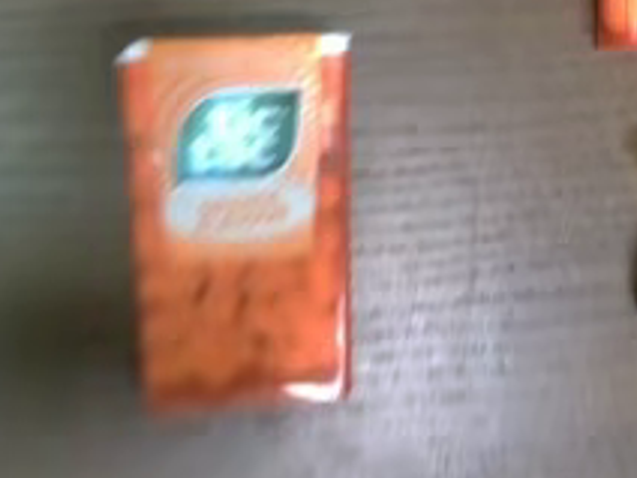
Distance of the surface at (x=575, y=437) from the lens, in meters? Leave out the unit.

0.20

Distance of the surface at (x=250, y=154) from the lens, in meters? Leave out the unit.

0.16

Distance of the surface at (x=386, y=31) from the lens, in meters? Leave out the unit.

0.18

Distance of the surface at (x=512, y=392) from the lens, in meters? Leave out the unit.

0.19

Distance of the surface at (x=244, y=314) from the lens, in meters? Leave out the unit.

0.17

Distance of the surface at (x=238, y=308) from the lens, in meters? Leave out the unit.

0.17

